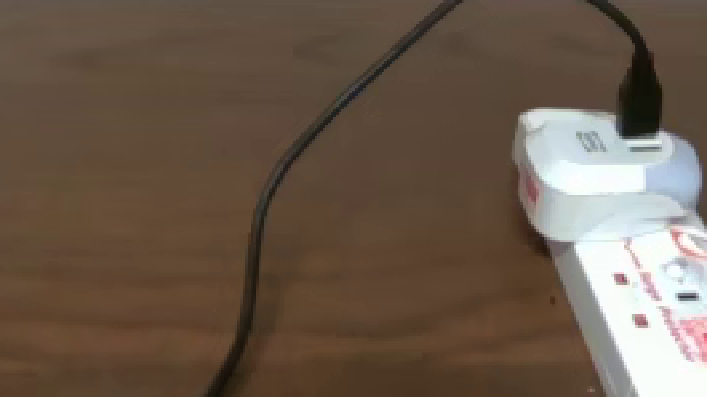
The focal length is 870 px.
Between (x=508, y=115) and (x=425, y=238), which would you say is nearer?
(x=425, y=238)

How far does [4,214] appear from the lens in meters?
0.393

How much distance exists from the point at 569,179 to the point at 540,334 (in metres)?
0.061

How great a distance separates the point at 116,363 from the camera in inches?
12.76

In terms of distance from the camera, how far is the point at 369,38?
548mm

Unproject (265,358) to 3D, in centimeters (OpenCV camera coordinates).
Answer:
(-3.2, 5.9, 32.8)

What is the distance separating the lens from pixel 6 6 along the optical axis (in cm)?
57.5

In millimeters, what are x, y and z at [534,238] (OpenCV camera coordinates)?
(81, 17, 388)

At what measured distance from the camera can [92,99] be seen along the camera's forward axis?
476mm

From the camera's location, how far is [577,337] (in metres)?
0.340

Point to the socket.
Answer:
(686, 329)

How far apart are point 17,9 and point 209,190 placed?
0.254m

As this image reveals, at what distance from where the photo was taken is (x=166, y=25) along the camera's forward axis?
555 mm

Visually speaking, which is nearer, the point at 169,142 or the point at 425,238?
the point at 425,238

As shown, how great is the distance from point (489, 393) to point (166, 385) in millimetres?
115

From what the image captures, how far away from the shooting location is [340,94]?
0.490 meters

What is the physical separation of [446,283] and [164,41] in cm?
27.0

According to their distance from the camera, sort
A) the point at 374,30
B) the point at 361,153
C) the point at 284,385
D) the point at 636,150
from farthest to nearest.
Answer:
the point at 374,30
the point at 361,153
the point at 636,150
the point at 284,385
